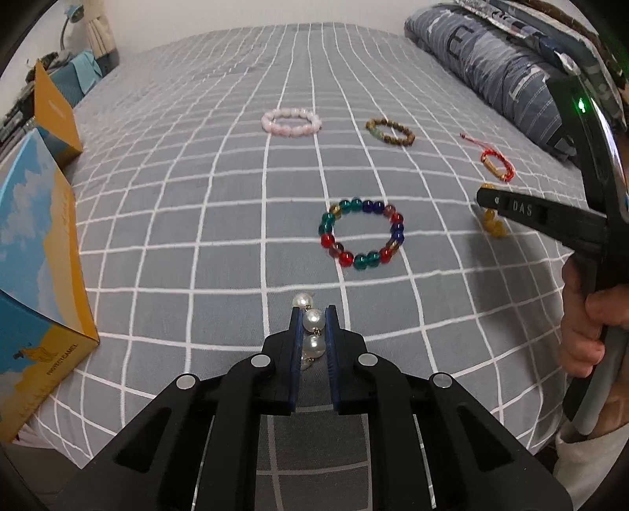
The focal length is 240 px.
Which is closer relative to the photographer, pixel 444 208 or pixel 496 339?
pixel 496 339

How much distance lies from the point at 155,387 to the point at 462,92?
84.0 centimetres

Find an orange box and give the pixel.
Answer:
[53, 110]

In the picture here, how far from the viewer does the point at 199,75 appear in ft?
1.406

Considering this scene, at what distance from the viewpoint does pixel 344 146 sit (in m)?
0.230

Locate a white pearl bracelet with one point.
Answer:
[313, 318]

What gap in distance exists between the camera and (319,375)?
0.120m

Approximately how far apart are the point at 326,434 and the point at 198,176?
22.4 cm

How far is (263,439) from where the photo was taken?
98 millimetres

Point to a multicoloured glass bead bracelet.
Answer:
(362, 234)

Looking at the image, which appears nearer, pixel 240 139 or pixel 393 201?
pixel 393 201

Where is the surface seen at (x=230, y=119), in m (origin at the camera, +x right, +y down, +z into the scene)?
(-0.108, -0.181, 0.266)

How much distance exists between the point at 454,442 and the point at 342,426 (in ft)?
0.264

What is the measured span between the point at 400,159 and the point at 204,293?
0.722 feet

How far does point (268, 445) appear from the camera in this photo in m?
0.096

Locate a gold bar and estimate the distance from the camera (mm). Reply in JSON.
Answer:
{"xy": [497, 165], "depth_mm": 249}

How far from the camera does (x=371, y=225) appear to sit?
0.589ft

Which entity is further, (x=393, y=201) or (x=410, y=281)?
(x=393, y=201)

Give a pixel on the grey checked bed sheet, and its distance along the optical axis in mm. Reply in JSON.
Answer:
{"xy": [177, 220], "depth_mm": 173}

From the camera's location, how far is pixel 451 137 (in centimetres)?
27.5

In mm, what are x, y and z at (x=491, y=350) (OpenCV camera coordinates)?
(128, 66, 128)

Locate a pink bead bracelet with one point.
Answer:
(292, 122)

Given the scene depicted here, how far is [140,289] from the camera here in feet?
0.468
